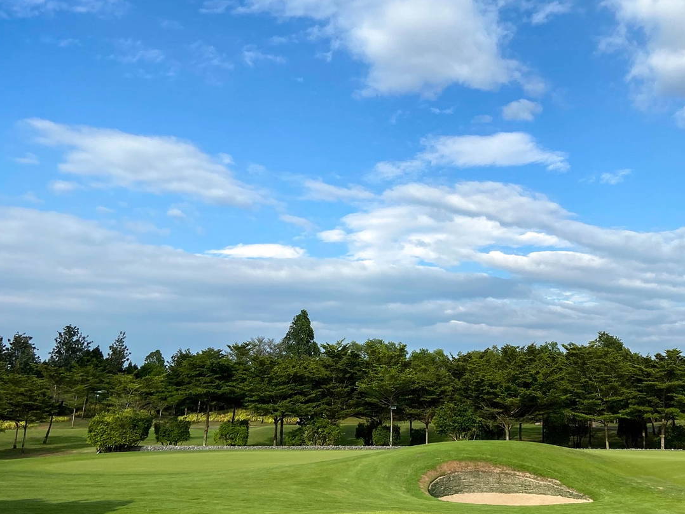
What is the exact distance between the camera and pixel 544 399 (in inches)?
2499

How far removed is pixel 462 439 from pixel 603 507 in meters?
38.6

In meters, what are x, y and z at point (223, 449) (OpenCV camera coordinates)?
(-10.07, 16.63, 55.29)

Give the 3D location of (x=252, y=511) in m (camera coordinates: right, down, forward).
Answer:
(-3.16, 9.15, 23.01)

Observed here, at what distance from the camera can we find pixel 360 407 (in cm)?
6881

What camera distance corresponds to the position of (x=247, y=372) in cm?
7162

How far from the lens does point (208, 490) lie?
92.1 feet

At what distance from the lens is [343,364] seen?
69.4m

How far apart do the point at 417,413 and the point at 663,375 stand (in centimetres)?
2593

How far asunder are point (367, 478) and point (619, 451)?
26.1m

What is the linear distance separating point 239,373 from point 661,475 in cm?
4792

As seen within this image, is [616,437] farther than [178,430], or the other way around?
[616,437]

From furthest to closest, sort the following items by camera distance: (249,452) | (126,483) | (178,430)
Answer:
(178,430) → (249,452) → (126,483)

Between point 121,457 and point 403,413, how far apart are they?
31957 millimetres

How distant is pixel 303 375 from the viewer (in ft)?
223

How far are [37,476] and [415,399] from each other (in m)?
41.3

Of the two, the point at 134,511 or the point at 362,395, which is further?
the point at 362,395

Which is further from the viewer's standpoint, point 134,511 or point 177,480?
point 177,480

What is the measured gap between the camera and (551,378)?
64886 millimetres

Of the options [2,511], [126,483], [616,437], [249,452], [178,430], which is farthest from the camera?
[616,437]

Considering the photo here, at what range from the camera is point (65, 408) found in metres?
81.5

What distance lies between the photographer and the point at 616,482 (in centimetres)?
3137

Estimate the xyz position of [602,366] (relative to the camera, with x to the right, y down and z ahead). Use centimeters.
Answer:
(2869, 1224, 6606)
